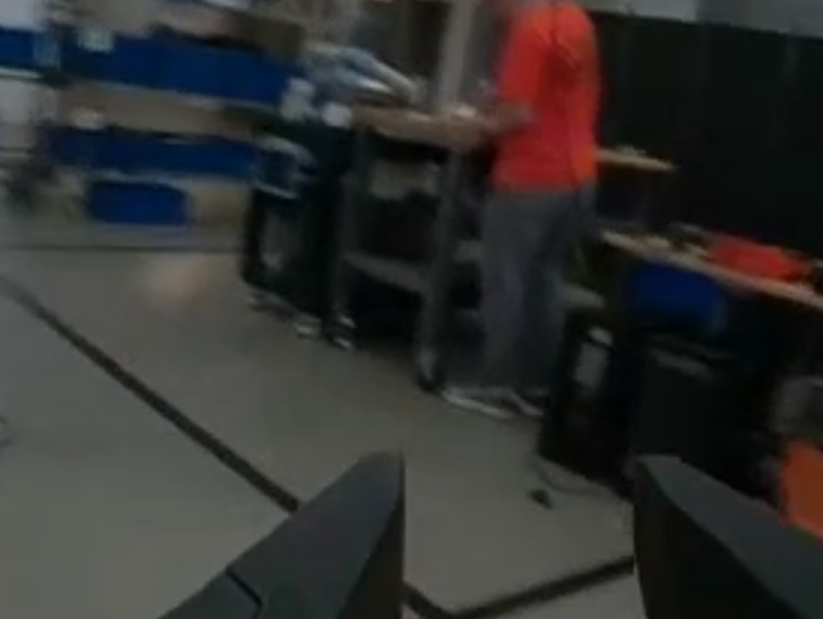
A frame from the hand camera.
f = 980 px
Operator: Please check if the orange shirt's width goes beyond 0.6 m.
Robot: No.
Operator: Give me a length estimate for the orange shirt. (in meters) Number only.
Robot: 0.64
